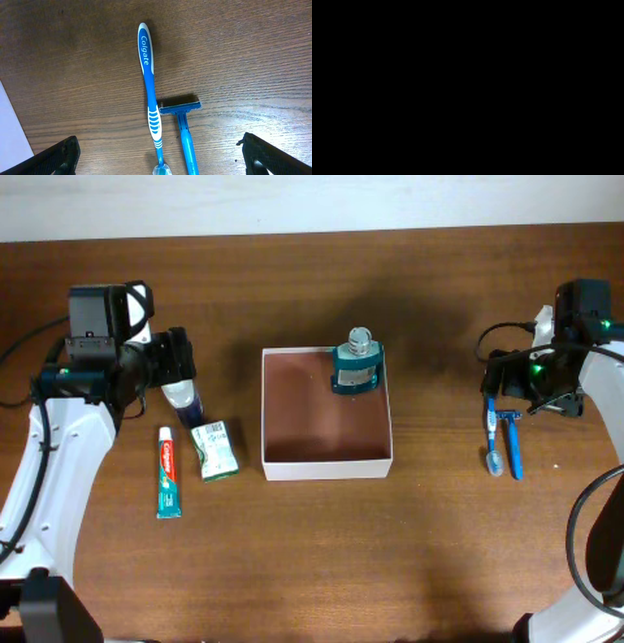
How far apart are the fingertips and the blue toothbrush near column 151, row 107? about 6.5cm
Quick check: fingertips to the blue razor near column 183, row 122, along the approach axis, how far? about 5.4cm
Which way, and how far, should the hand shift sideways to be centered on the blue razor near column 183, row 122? right: 2.7cm
